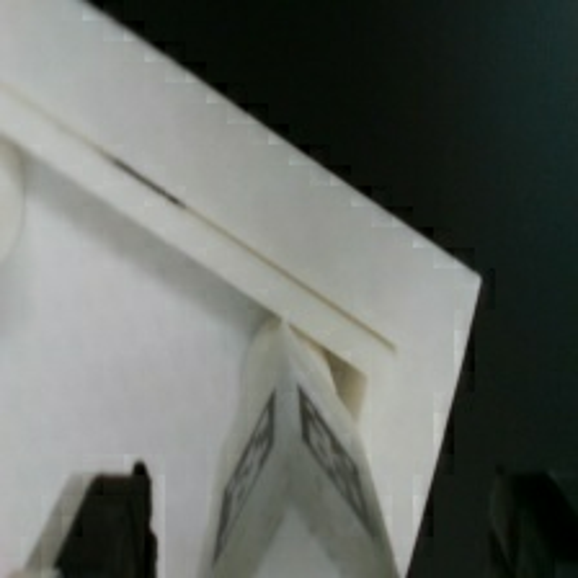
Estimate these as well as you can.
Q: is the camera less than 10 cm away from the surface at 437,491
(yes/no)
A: no
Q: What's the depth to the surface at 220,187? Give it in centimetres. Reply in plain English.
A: Looking through the camera, the surface at 220,187 is about 11.8 cm away.
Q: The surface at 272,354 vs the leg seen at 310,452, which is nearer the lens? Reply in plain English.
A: From the camera's viewpoint, the closer of the surface at 272,354 and the leg seen at 310,452 is the leg seen at 310,452.
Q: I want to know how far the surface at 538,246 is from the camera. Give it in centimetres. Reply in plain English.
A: The distance from the camera to the surface at 538,246 is 15.3 cm.
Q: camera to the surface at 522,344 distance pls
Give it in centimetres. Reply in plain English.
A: From the viewpoint of this photo, the surface at 522,344 is 15.6 cm away.
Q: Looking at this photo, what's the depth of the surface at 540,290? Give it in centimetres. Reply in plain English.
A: In camera coordinates, the surface at 540,290 has a depth of 15.4 cm.
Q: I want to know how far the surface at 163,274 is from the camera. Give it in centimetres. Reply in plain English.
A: The surface at 163,274 is at a depth of 14.6 cm.
